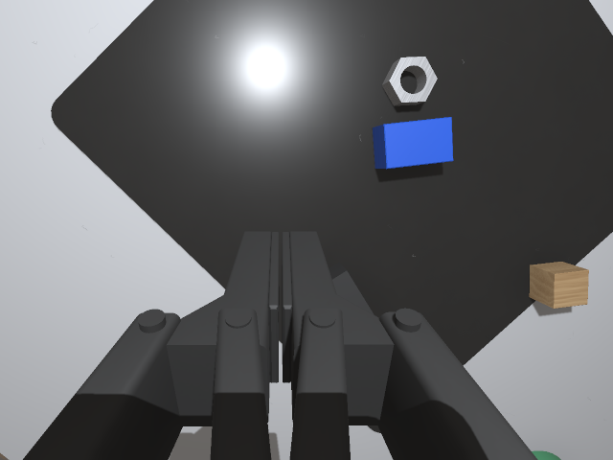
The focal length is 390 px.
Who's farther from the camera here, the block at (413, 143) or point (601, 226)?

point (601, 226)

200 mm: is the nut at (420, 76) farther than that from the camera?

Yes.

Is the cube at (558, 285) at less than 640 mm from the camera?

Yes.

